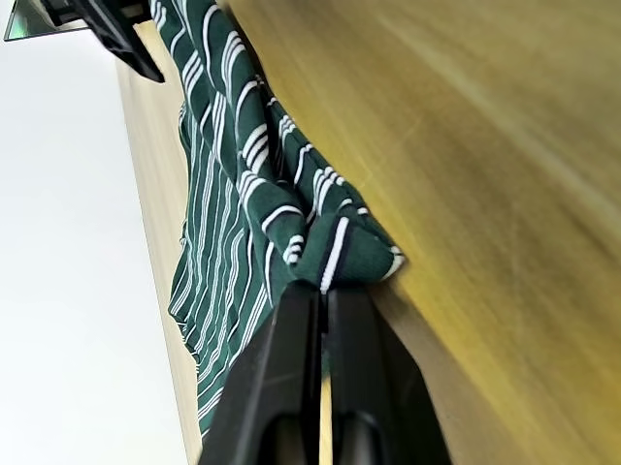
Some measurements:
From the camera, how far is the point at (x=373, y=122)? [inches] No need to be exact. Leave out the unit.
3
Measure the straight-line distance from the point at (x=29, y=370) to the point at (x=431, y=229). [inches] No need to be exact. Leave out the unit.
31
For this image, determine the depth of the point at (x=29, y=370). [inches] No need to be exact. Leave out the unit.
22
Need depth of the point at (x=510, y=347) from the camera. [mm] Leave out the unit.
64
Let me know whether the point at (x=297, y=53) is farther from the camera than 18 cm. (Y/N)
N
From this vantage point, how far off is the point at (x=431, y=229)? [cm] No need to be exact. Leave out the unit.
8
